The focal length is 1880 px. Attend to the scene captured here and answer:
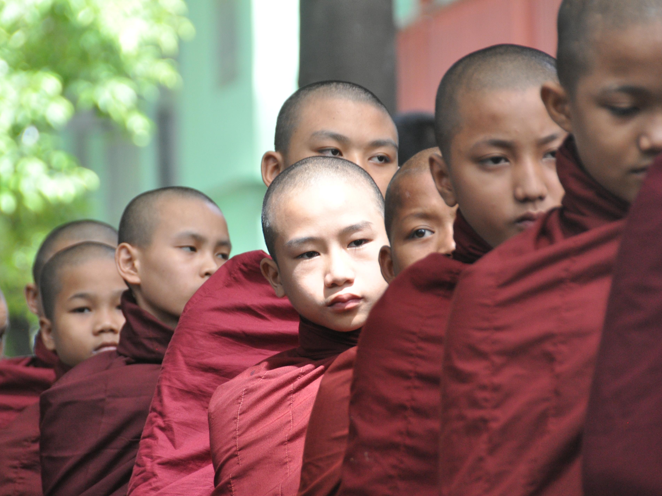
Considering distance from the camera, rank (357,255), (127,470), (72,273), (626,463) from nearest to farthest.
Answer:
(626,463), (357,255), (127,470), (72,273)

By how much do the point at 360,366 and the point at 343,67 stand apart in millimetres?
4652

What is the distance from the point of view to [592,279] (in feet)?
8.13

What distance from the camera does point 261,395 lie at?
4.41 meters

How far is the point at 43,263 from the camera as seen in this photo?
28.7ft

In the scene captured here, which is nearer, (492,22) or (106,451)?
(106,451)

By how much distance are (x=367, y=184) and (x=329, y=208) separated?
0.24m

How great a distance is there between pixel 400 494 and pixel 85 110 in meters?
24.3

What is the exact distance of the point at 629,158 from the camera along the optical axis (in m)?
2.55

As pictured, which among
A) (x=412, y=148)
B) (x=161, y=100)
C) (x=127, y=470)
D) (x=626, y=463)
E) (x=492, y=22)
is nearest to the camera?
(x=626, y=463)

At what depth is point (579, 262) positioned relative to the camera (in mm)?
2480

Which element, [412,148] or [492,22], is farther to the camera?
[492,22]

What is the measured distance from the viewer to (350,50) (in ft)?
25.2

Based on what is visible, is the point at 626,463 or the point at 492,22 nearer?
the point at 626,463

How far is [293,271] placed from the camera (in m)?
4.44

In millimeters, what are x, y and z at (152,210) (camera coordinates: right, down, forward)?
(-643, -136, 6754)

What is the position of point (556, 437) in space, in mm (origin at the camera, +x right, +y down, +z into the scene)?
(286, 240, 2381)

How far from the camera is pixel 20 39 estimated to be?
50.6 feet

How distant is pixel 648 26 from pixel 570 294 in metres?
0.37

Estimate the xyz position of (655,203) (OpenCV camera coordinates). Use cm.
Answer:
(38, -5, 220)

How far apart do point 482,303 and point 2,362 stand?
560cm

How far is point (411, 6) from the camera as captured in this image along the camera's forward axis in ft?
69.7

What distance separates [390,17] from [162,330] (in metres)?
2.38
